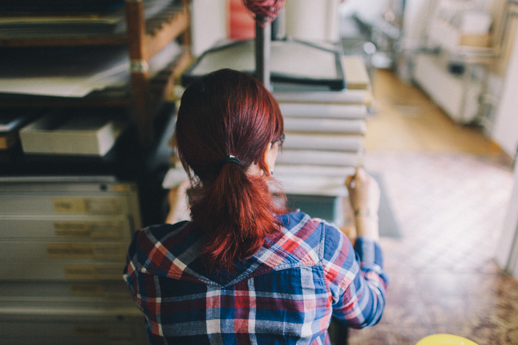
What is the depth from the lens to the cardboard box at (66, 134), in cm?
102.9
